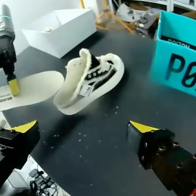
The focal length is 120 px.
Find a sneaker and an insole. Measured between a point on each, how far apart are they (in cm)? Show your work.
Sneaker: at (91, 80), depth ≈ 32.2 cm
Insole: at (29, 87), depth ≈ 28.8 cm
Difference across the image ≈ 16.0 cm
Depth difference = 32.2 − 28.8 = 3.4 cm
Total distance = √(difference across the image² + depth difference²) = √(16.0² + 3.4²) = 16.4 cm
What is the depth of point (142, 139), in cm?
7.3
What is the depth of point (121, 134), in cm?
27.3
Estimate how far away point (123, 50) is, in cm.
48.7
